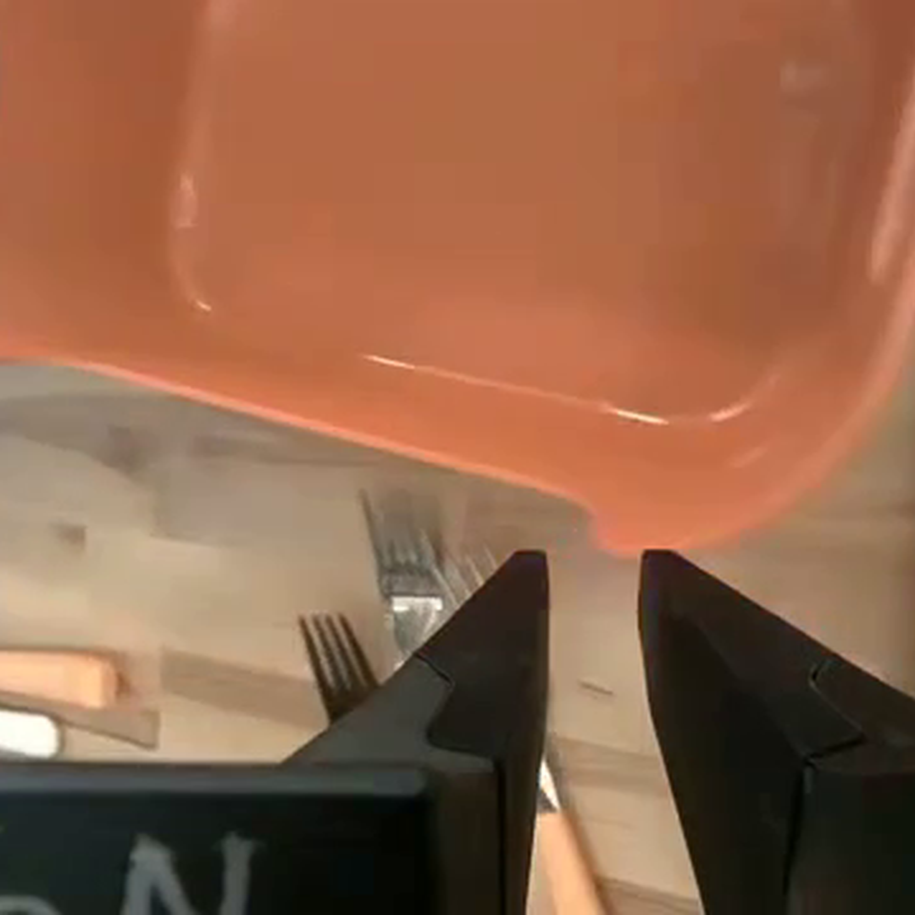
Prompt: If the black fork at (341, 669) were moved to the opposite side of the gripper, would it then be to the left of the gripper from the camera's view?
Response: No.

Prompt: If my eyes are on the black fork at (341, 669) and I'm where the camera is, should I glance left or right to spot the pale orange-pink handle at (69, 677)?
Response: Left.

